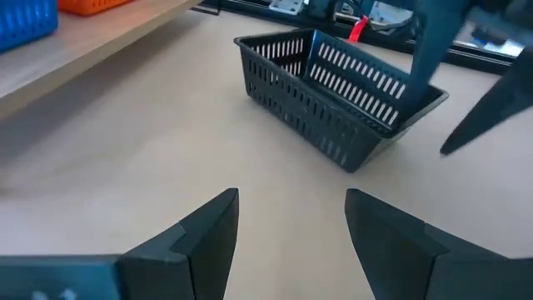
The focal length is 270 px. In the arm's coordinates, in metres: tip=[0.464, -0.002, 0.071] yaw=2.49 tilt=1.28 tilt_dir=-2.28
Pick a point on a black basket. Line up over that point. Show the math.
Black basket: at (322, 84)
Spot straight below the gripper: (261, 292)
Offset right in the picture ≈ 0.065 m
Offset up in the picture ≈ 0.242 m
Picture right, in the arm's axes = (cos(yaw), sin(yaw)) = (cos(2.49), sin(2.49)) = (-0.795, 0.606)
Picture up, in the arm's axes = (-sin(yaw), cos(yaw)) = (-0.606, -0.795)
Move = offset right * picture right + offset up * picture up = 0.065 * (-0.795, 0.606) + 0.242 * (-0.606, -0.795) = (-0.198, -0.153) m
New position = tip + move = (0.464, -0.002) + (-0.198, -0.153) = (0.266, -0.155) m
Length of the move = sqrt((-0.198)^2 + (-0.153)^2) = 0.250 m
Already lined up (within 0.02 m)? 0.250 >= 0.02, so no
